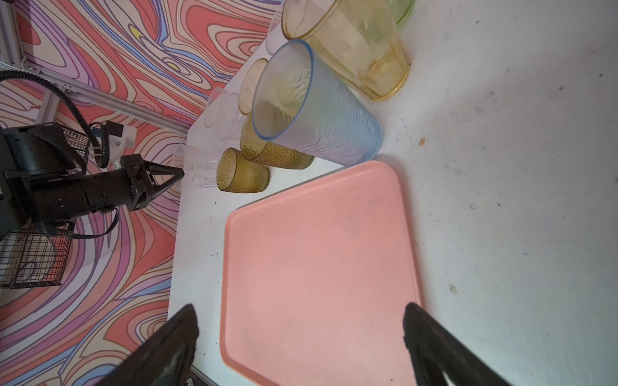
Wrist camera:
Q: how far is the hand from the salmon-pink tray at (x=317, y=251) at the finger tips
Round it.
A: ~0.22 m.
